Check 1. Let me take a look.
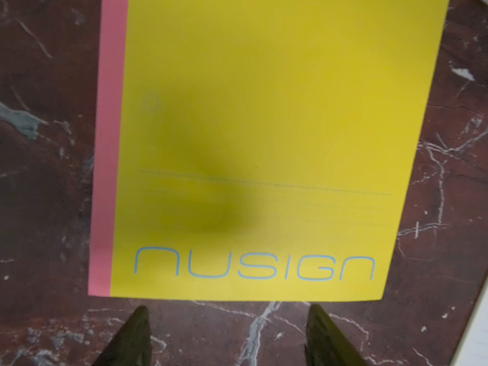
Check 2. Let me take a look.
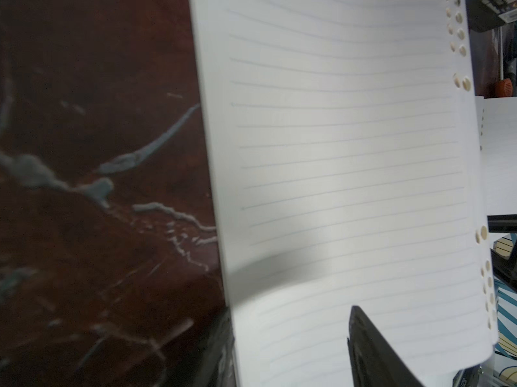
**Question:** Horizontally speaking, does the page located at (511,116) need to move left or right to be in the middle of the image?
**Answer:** left

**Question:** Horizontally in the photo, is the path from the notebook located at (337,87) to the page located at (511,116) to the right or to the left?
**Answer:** right

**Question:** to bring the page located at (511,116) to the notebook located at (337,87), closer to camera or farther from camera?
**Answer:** closer

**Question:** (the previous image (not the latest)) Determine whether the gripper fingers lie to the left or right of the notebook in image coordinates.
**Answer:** left

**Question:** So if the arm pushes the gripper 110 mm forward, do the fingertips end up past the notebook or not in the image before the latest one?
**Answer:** yep

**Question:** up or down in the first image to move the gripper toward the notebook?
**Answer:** up

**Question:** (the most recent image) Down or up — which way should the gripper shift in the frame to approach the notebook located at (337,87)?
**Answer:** up

